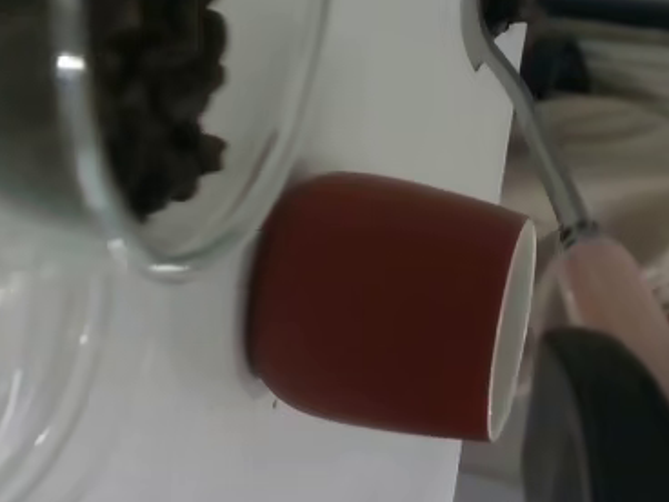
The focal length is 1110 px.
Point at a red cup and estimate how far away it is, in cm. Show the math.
Location: (389, 284)
Edge pixels: (367, 427), (410, 183)
Apparent size = √((410 − 367)² + (427 − 183)²) = 248 px
Physical size ≈ 8.9 cm
Depth = focal length × physical size / apparent size = 1110 × 8.9 / 248 = 39.8 cm
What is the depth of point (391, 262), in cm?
38.3
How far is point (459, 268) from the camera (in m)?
0.377
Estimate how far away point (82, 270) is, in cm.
28.7
